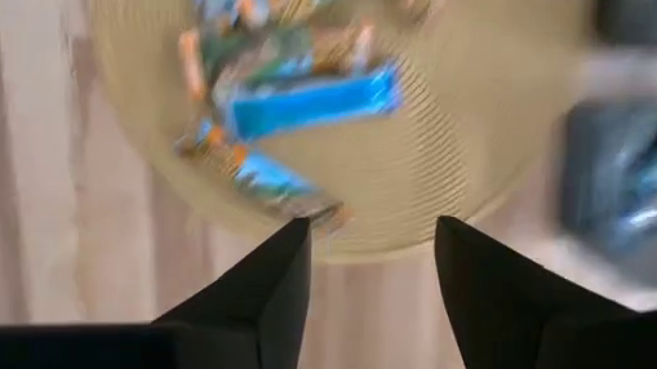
Prompt: quick check: the blue bars at 307,102 left or right of the tool tip
Tell me briefly.
Response: My answer: left.

Prompt: gripper pushed 0.1 m where it points... still short of the blue bars at 307,102? Reply YES or NO.
Response: YES.

